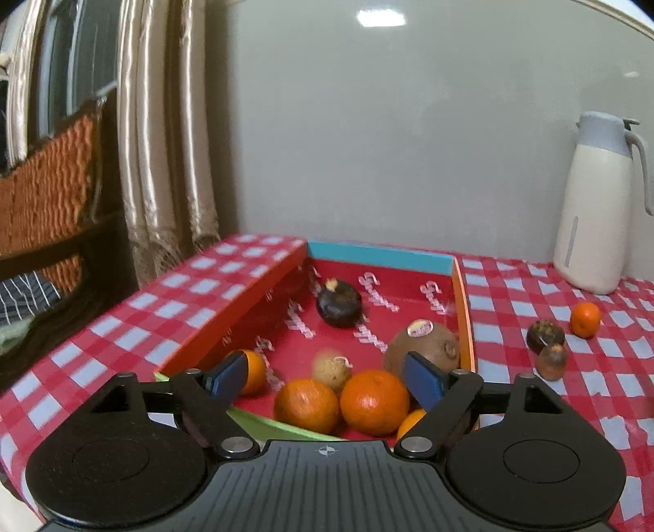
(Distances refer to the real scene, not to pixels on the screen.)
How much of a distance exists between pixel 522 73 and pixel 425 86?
18.0 centimetres

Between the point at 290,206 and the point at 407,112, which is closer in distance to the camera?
the point at 407,112

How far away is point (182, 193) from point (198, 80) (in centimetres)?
23.3

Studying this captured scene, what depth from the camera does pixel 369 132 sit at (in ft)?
1.585

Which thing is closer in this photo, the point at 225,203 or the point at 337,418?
the point at 337,418

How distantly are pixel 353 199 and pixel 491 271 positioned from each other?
27.5cm

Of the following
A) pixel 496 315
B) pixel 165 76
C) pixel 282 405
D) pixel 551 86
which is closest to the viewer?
pixel 282 405

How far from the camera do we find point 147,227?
20.46 inches

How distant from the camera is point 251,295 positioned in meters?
0.247

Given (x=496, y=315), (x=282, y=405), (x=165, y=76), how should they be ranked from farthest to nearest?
1. (x=165, y=76)
2. (x=496, y=315)
3. (x=282, y=405)

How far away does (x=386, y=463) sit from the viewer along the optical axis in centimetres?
5.5

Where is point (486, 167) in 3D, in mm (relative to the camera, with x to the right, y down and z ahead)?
(268, -193, 439)

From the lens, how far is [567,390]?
0.188 metres

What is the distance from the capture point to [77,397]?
184 millimetres

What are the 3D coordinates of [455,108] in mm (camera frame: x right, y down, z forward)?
(214, -288, 415)

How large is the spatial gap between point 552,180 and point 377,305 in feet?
1.304

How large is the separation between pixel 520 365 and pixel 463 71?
45.4cm

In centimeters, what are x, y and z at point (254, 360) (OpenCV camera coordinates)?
(-5.0, 5.4, 20.4)

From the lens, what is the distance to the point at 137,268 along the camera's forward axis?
55.9cm

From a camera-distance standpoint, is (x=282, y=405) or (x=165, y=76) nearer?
(x=282, y=405)

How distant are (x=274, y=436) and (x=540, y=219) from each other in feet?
1.767

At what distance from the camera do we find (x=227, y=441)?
61 mm

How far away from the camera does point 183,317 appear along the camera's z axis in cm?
30.7
